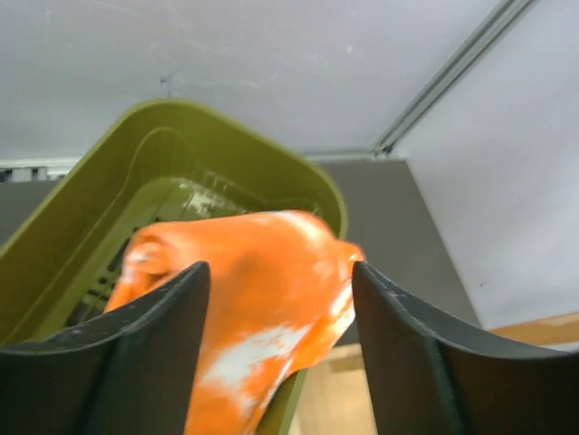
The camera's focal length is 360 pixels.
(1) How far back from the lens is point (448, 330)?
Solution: Around 3.1in.
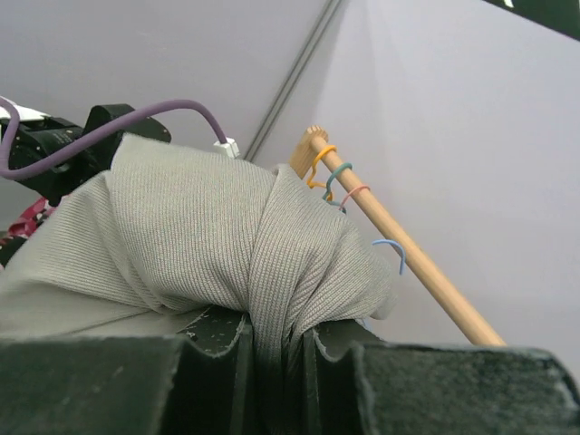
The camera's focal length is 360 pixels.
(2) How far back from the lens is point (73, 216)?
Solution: Around 4.2in.
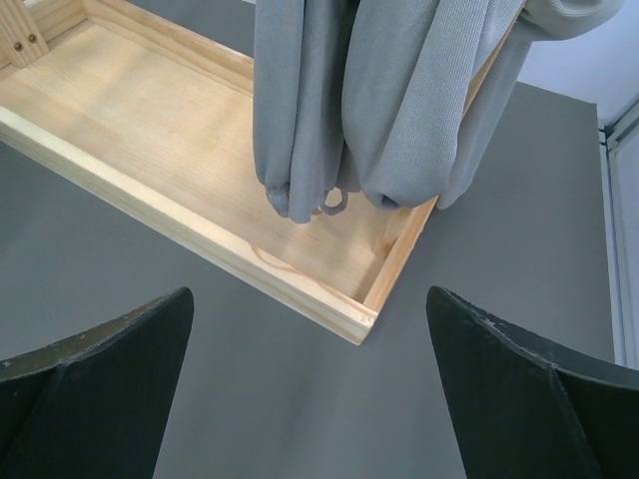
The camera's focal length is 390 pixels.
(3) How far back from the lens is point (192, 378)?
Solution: Around 13.3in.
